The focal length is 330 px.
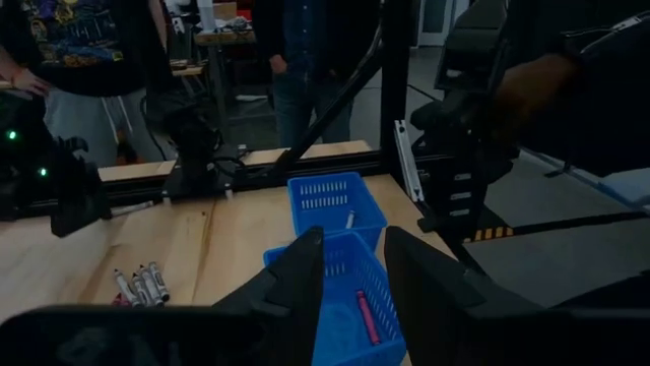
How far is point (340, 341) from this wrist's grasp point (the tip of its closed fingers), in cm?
25.9

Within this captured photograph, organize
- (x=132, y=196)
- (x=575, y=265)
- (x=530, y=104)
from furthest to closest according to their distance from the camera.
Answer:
1. (x=575, y=265)
2. (x=132, y=196)
3. (x=530, y=104)

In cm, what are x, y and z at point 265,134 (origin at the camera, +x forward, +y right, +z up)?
(268.6, -50.2, 41.6)

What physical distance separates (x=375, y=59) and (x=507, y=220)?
1867mm

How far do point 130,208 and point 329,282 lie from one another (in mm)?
393

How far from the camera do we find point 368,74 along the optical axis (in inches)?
21.74

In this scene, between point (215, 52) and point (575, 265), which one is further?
point (215, 52)

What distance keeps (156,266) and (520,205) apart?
2300 mm

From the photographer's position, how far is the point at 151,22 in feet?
1.54

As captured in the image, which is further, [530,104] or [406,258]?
[530,104]

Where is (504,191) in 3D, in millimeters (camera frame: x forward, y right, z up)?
(2335, 1263, -42)

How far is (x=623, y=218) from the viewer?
2.01m

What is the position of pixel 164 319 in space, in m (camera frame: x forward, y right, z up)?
(0.034, -0.017, -0.014)

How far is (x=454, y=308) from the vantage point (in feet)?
0.20

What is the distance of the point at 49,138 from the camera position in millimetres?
415

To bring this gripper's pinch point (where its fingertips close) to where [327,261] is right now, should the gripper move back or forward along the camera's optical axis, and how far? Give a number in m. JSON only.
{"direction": "forward", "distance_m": 0.289}

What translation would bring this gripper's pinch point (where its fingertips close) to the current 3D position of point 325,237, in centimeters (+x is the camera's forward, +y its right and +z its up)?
(27.8, -1.2, -4.2)

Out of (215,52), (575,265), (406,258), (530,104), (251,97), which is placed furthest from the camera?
(251,97)

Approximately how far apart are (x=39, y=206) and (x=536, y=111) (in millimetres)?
748

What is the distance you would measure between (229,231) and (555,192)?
8.282ft

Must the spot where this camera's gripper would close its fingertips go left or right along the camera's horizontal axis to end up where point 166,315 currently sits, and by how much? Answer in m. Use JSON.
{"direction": "left", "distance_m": 0.027}

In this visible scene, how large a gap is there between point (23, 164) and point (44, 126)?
0.171 ft

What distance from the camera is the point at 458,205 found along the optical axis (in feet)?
2.31

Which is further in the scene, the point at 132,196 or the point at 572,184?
the point at 572,184

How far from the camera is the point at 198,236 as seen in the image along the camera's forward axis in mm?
494

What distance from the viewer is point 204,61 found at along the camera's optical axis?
7.796 feet

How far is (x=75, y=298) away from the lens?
0.39m
